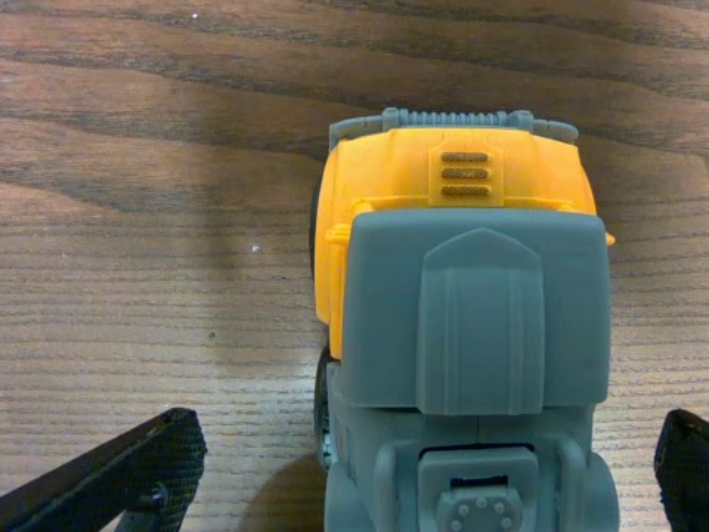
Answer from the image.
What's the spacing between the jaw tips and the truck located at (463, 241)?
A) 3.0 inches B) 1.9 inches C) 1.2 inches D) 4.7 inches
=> B
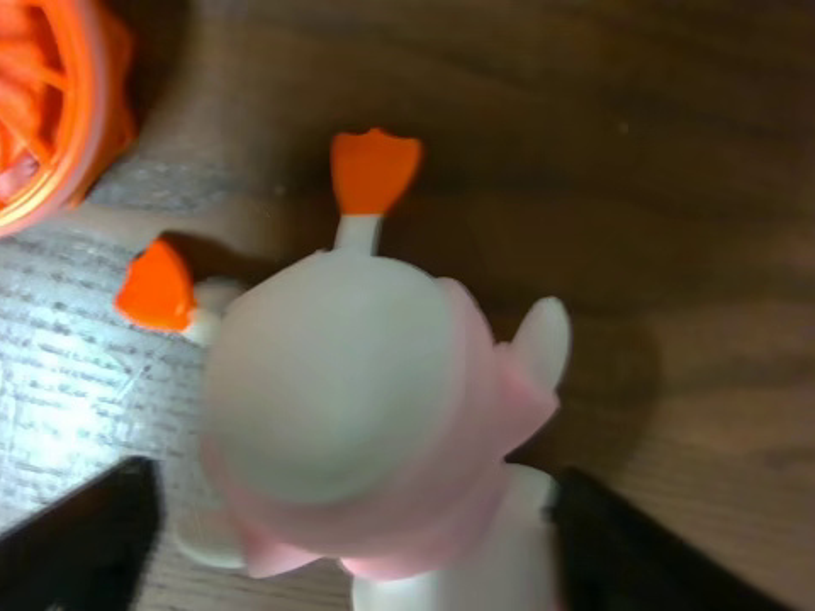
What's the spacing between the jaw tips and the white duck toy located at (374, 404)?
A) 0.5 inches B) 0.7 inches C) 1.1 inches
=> C
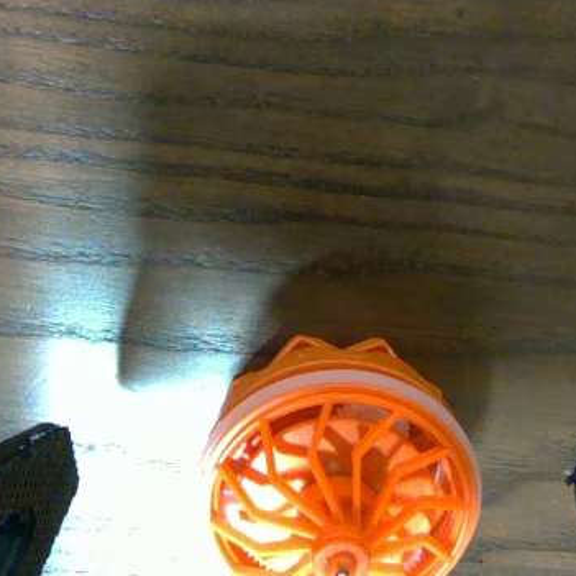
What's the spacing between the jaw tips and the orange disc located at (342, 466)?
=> 0.2 inches
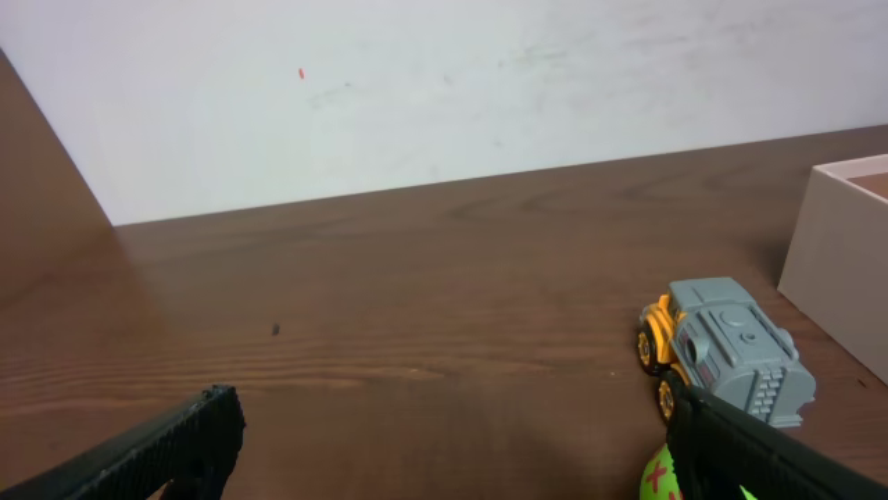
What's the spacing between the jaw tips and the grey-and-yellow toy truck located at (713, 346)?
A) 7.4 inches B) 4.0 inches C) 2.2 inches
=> A
